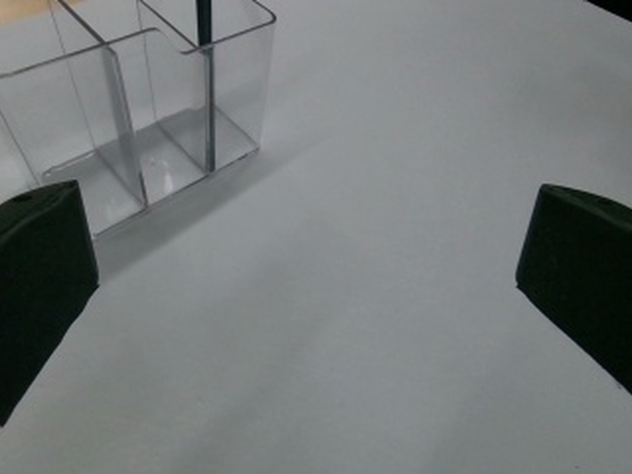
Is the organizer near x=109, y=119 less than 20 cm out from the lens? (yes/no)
yes
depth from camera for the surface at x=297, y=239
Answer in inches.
9.4 in
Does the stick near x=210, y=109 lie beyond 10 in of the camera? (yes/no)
no
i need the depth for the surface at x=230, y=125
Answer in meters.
0.231 m
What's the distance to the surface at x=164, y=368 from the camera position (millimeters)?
186 mm
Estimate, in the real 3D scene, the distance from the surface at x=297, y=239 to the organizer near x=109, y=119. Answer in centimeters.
11.3 cm
